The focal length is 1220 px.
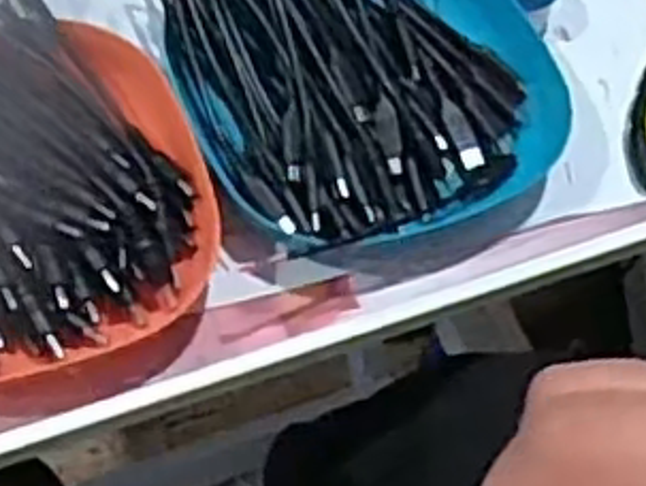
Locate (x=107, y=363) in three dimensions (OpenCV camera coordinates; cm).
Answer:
(-7.3, 4.1, 41.0)

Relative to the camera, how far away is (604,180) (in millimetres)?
479

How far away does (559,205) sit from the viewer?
472 mm

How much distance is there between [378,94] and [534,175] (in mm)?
66

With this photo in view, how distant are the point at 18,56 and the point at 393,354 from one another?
0.522m

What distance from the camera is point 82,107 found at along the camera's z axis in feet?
1.393

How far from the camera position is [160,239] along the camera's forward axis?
0.415 meters

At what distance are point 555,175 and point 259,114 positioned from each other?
0.387 ft

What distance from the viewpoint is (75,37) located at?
0.446m

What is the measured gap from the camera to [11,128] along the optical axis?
413mm

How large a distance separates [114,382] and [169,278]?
0.040 meters

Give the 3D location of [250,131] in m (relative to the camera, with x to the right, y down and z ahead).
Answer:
(-0.027, -0.041, 0.451)

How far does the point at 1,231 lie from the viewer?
0.398m

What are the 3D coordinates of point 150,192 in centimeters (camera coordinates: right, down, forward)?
(-6.0, -1.7, 41.7)

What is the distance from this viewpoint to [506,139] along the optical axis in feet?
1.540

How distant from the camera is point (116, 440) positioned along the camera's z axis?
937mm

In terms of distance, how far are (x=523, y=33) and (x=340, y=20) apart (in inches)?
2.87
